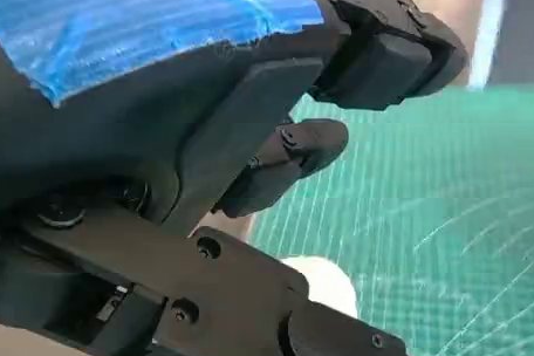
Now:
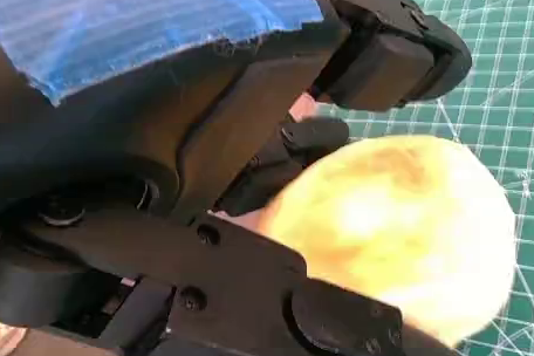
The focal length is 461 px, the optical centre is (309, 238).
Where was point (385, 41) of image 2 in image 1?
moved
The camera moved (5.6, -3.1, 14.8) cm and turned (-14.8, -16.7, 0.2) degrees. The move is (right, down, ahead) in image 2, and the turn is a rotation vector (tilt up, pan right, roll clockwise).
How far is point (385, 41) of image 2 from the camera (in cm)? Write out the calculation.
In image 1: it moved, so can't triangulate
Estimated depth ≈ 11.2 cm
